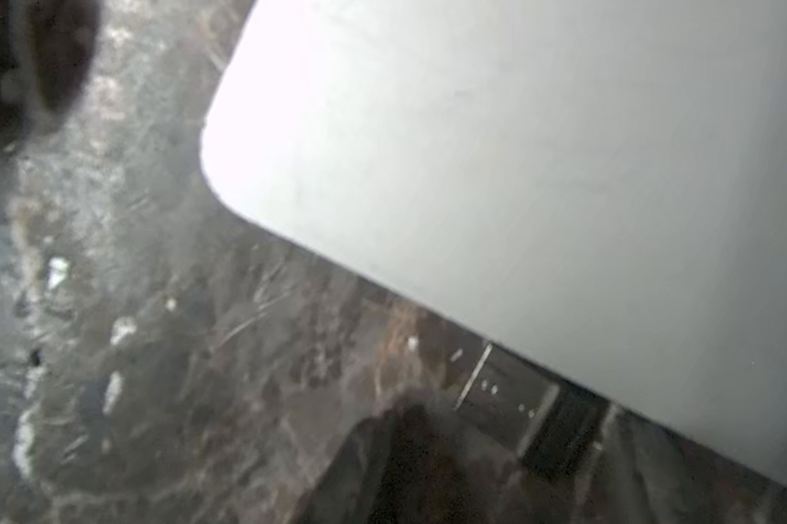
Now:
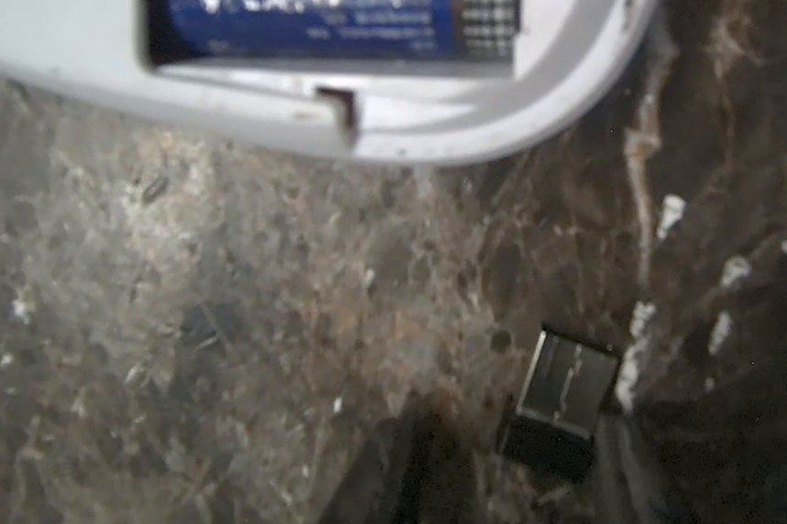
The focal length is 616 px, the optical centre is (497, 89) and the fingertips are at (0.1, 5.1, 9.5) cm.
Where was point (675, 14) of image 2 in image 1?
[47, 82]
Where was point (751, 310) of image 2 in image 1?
[142, 368]
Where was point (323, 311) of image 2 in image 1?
out of view
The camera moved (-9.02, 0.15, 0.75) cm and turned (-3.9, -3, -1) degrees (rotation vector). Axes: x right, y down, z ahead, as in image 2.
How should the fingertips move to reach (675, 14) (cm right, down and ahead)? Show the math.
In image 1: (47, 82)
Lens distortion: small
With the camera's turn undone = (47, 82) rotated by (3.9, 3, 1) degrees = (94, 34)
Disparity in x = 94 − 675 = -581 px
Pixels from centre = 94 − 497 = -403 px
Depth = (focal length × move right − pixels from centre × move ahead) ÷ disparity = (616 × (-9.02) − (-403) × 0.75) ÷ (-581) = (-5556.32 − (-302.25)) ÷ (-581) = -5254.07 ÷ (-581) = 9.0 cm
Right of the camera = (x − centre x) × depth ÷ focal length = (675 − 497) × 9.0 ÷ 616 = 2.6 cm
Down from the camera = (y − centre y) × depth ÷ focal length = (14 − 89) × 9.0 ÷ 616 = -1.1 cm
From the fingertips = (right, down, depth) − fingertips = (2.6, -1.1, 9.0) − (0.1, 5.1, 9.5) = (2.5, -6.2, -0.5) cm
Between the fingers? no
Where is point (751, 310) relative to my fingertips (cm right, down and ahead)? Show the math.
In image 1: (142, 368)
Lens distortion: small
With the camera's turn undone = (142, 368) rotated by (3.9, 3, 1) degrees = (188, 306)
Disparity in x = 188 − 751 = -563 px
Pixels from centre = 188 − 497 = -309 px
Depth = (focal length × move right − pixels from centre × move ahead) ÷ disparity = (616 × (-9.02) − (-309) × 0.75) ÷ (-563) = (-5556.32 − (-231.75)) ÷ (-563) = -5324.57 ÷ (-563) = 9.5 cm
Right of the camera ≈ 3.9 cm
Down from the camera ≈ 3.2 cm
From the fingertips = (right, down, depth) − fingertips = (3.9, 3.2, 9.5) − (0.1, 5.1, 9.5) = (3.8, -1.9, 0.0) cm
Between the fingers? maybe
